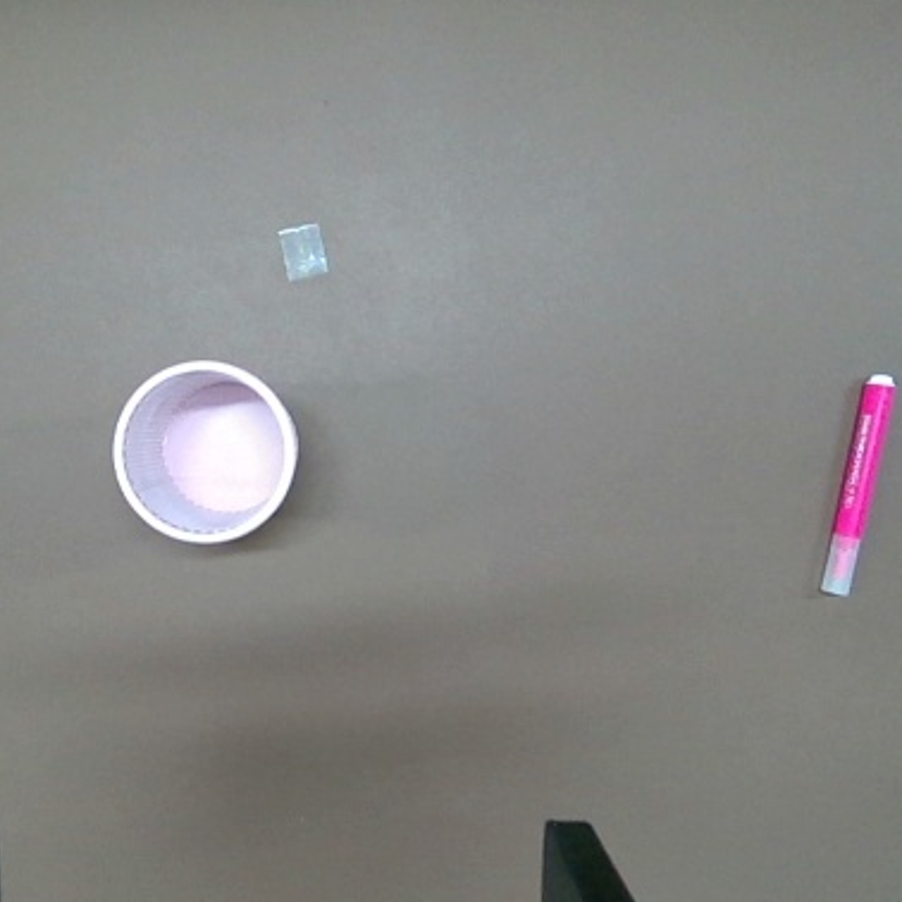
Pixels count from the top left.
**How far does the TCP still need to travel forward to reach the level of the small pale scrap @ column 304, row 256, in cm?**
38.0cm

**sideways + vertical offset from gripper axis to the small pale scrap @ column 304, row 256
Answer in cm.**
left: 0.6cm and up: 16.4cm

